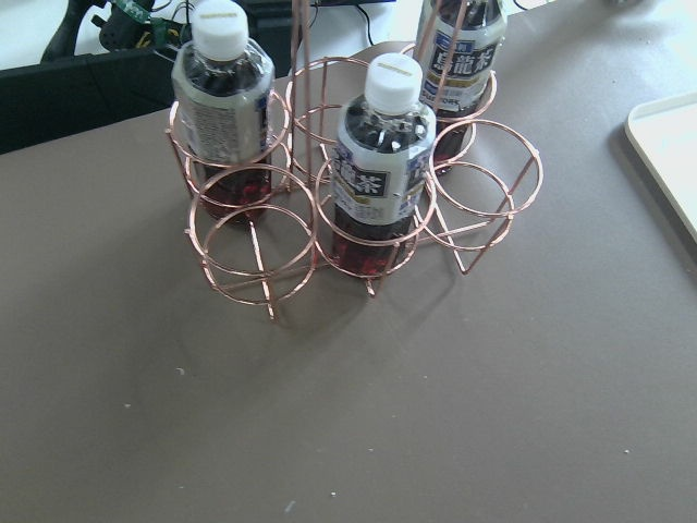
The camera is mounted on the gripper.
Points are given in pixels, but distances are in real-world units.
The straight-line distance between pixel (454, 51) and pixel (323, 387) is 28 cm.
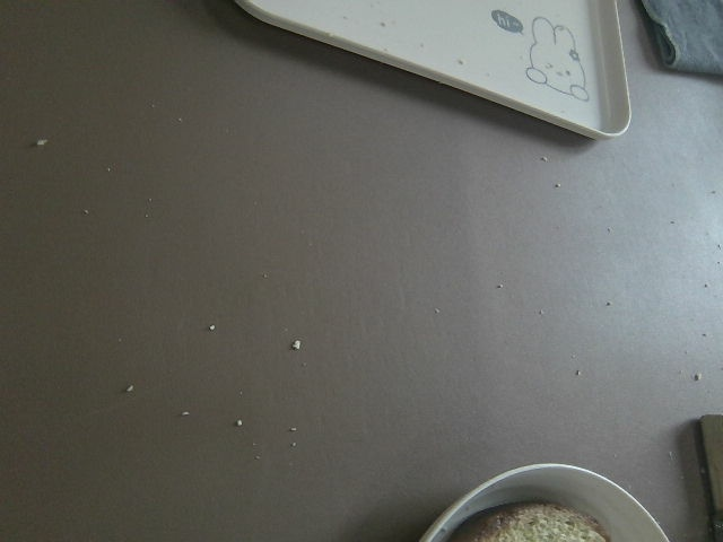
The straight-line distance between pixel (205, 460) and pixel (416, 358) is 11 cm.
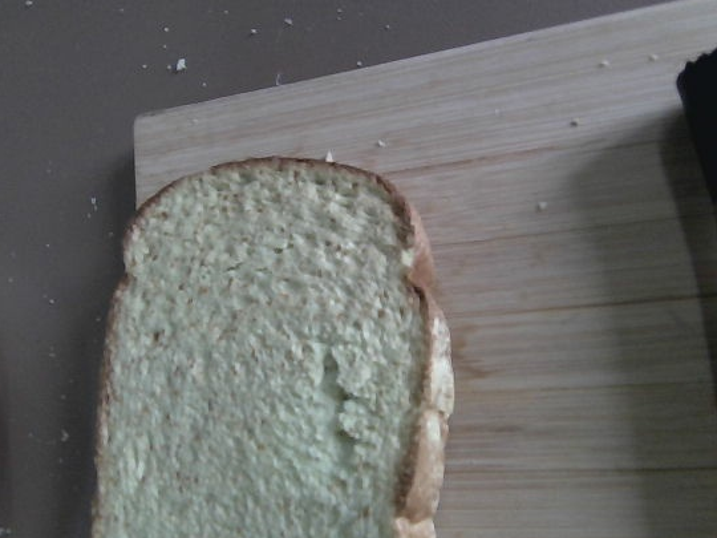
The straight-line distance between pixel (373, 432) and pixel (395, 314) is 3 cm.
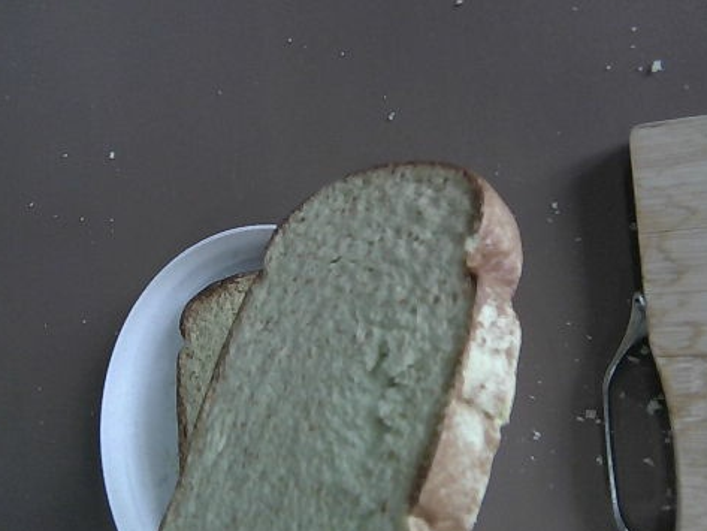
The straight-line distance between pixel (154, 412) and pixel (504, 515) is 18 cm.
